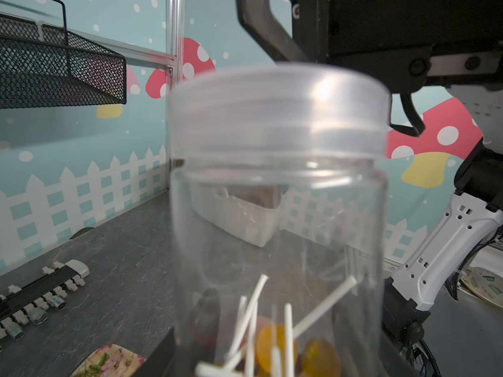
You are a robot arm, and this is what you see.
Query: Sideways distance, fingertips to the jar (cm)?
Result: 0.2 cm to the right
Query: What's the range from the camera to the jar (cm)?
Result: 6.7 cm
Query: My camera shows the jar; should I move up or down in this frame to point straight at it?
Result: Up
